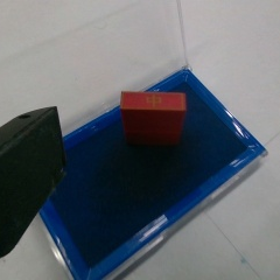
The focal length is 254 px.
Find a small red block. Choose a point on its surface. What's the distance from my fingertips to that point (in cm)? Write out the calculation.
Where the fingertips would meet: pixel (182, 129), depth ≈ 10.8 cm
Small red block: pixel (153, 118), depth ≈ 13.7 cm
Ahead = object depth - fingertip depth = 13.7 - 10.8 = 2.9 cm
Right of the fingertips ≈ -1.5 cm
Down from the fingertips ≈ -0.7 cm
Straight-line distance = √(ahead² + right² + down²) = √(2.9² + (-1.5)² + (-0.7)²) = 3.3 cm
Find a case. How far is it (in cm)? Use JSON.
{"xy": [198, 197], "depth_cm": 14.7}
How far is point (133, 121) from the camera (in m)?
0.14
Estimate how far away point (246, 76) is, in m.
0.21
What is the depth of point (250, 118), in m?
0.19
